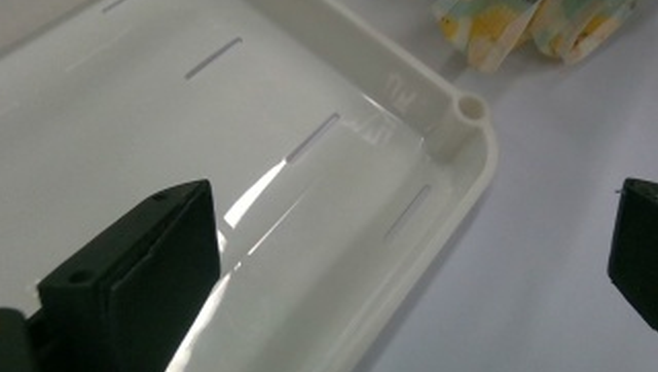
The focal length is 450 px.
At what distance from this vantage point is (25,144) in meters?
0.19

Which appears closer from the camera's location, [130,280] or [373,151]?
[130,280]

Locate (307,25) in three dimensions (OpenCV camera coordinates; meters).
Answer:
(-0.010, -0.078, 0.215)

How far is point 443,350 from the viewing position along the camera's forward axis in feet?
0.59

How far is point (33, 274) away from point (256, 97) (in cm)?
11.2

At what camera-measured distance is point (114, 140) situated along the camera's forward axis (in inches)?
7.85

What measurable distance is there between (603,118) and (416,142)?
0.12 metres

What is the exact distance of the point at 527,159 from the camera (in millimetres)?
219

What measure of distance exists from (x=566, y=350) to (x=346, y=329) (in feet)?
0.32

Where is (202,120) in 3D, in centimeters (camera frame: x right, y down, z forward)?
(-5.7, -3.0, 20.8)

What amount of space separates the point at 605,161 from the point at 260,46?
190 millimetres

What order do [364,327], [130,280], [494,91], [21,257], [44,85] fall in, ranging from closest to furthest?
1. [130,280]
2. [364,327]
3. [21,257]
4. [44,85]
5. [494,91]

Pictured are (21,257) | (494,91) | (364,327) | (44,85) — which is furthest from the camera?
(494,91)

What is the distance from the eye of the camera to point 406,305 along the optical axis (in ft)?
0.61

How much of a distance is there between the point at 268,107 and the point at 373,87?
0.05m

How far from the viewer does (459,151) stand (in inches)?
7.73

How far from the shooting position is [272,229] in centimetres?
19.2

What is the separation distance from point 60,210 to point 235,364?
92 millimetres

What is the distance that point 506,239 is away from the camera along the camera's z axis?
201mm

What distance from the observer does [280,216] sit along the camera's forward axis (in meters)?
0.19

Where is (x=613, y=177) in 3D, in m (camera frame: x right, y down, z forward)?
(0.150, -0.004, 0.221)

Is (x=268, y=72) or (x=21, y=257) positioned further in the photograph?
(x=268, y=72)

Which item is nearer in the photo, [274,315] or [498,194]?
[274,315]
